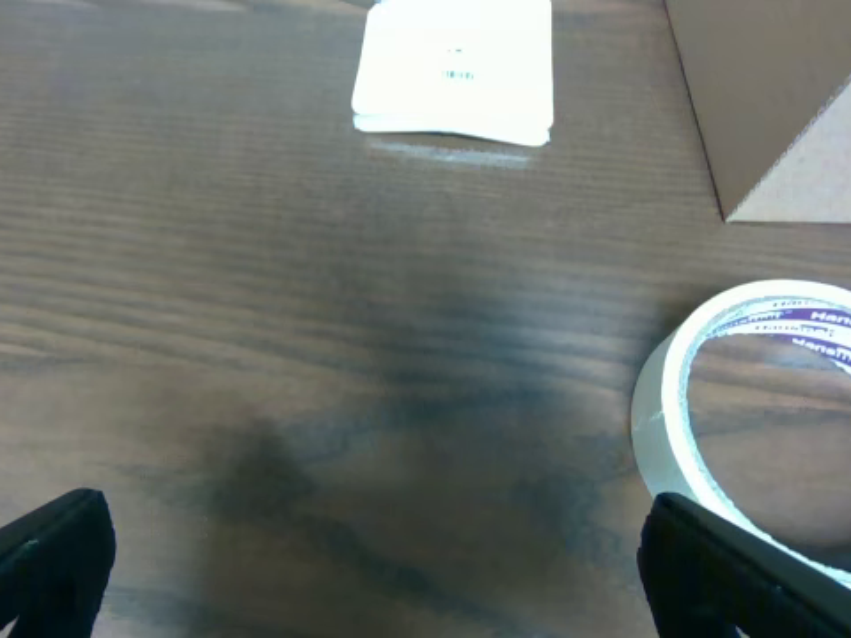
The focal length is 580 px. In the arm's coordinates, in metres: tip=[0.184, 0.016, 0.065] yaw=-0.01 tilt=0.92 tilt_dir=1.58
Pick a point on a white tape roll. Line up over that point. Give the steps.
White tape roll: at (811, 312)
Spot straight below the gripper: (373, 559)
Gap right in the picture ≈ 0.133 m
Gap up in the picture ≈ 0.068 m
Picture right, in the arm's axes = (cos(yaw), sin(yaw)) = (cos(-0.01), sin(-0.01)) = (1.000, -0.010)
Picture up, in the arm's axes = (-sin(yaw), cos(yaw)) = (0.010, 1.000)
Move = gap right · picture right + gap up · picture up = 0.133 · (1.000, -0.010) + 0.068 · (0.010, 1.000) = (0.134, 0.067) m
Goal = tip + move = (0.184, 0.016) + (0.134, 0.067) = (0.318, 0.083) m
Length of the move = √(0.134² + 0.067²) = 0.150 m
Already lined up (within 0.02 m)? 0.150 ≥ 0.02, so no
